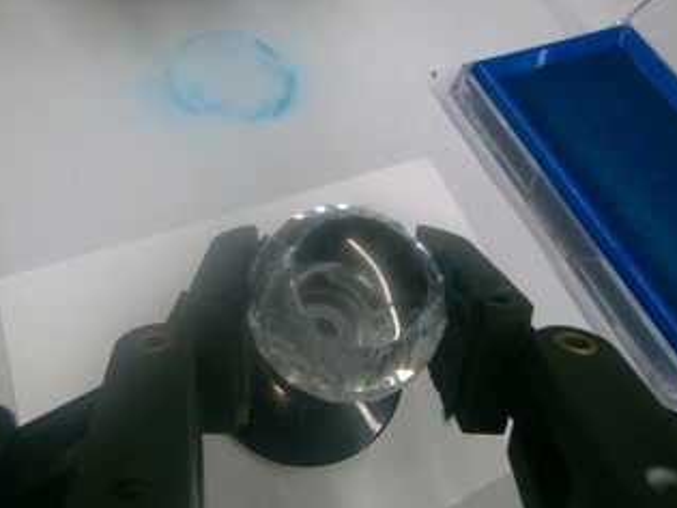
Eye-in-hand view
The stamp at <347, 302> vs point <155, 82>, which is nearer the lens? The stamp at <347, 302>.
